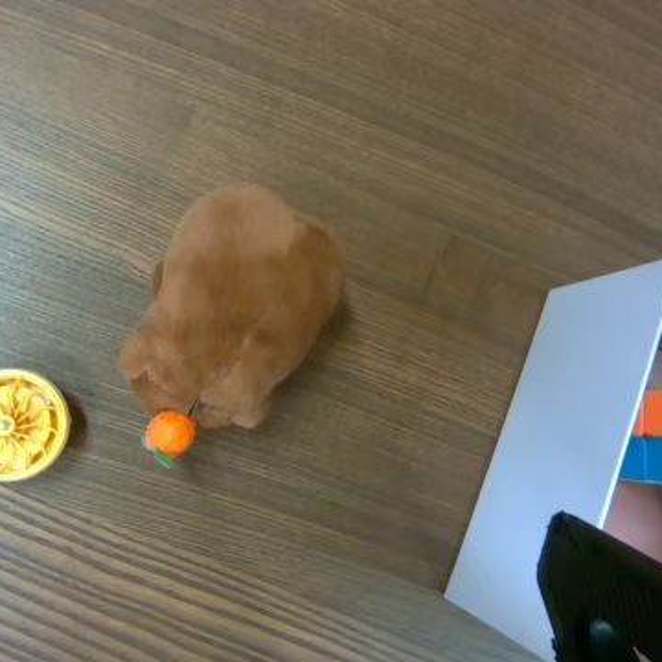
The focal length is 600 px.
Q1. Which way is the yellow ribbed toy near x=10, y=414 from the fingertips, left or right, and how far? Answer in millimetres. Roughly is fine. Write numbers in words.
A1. One hundred eleven millimetres left

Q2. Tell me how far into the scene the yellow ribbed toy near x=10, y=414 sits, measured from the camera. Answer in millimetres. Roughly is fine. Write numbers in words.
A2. Two hundred sixty-five millimetres

